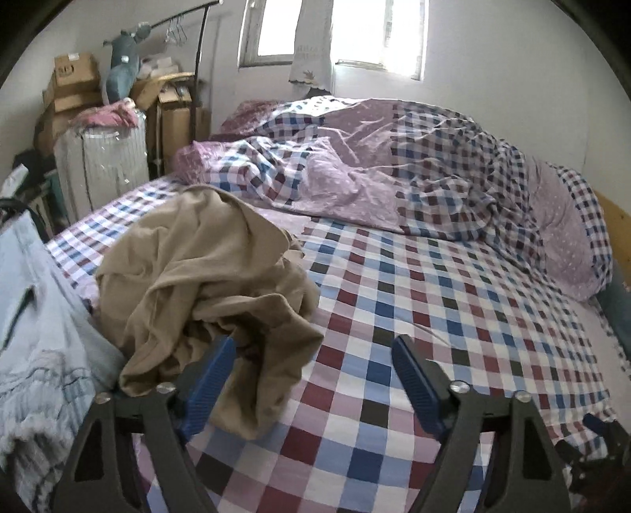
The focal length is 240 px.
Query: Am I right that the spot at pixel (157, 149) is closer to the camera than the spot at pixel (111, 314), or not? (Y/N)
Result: N
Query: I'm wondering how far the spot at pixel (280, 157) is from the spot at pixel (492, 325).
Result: ~57.3 centimeters
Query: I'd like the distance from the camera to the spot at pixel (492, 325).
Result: ~27.4 centimeters
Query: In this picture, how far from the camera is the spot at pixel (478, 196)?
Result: ~54.8 centimeters
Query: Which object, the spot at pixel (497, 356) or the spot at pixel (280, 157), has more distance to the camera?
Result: the spot at pixel (280, 157)
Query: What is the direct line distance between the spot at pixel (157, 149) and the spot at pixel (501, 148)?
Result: ~152.2 centimeters
